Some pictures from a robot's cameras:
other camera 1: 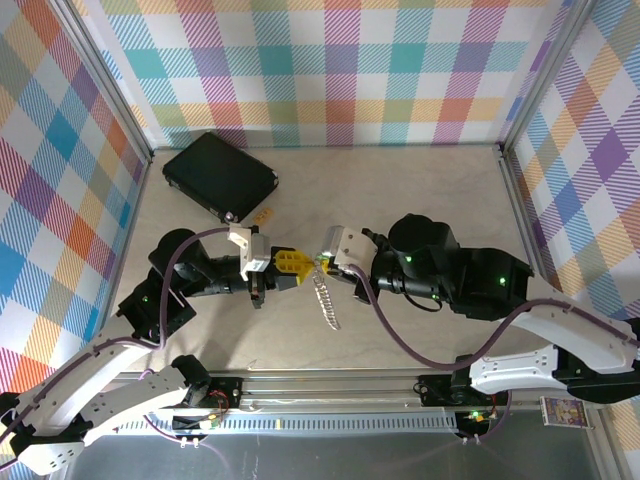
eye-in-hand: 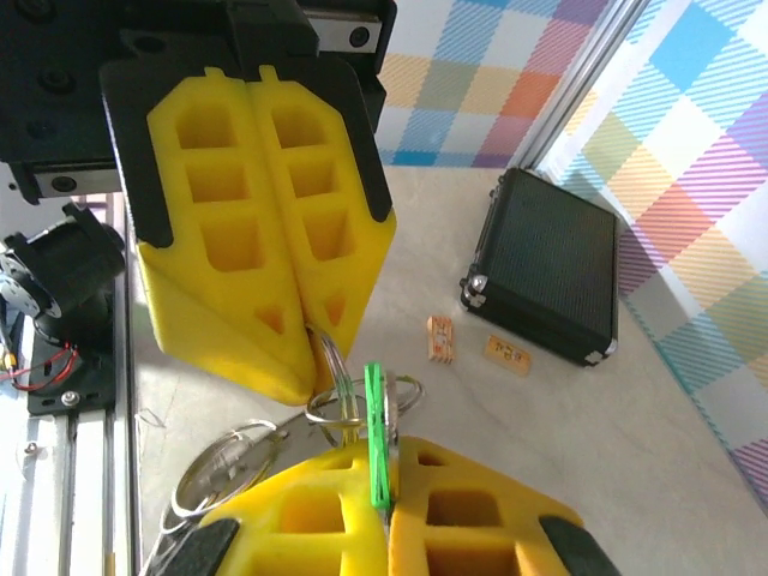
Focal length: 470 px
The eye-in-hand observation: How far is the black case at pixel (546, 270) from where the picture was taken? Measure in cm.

64.7 centimeters.

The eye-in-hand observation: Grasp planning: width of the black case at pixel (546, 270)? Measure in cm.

20.9 centimeters.

